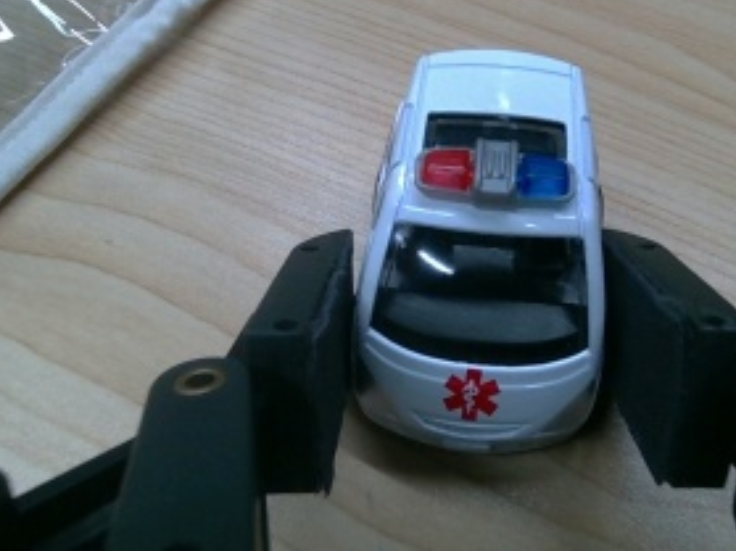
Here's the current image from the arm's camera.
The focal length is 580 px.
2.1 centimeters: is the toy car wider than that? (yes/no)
yes
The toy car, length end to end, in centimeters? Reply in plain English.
Roughly 6 centimeters.
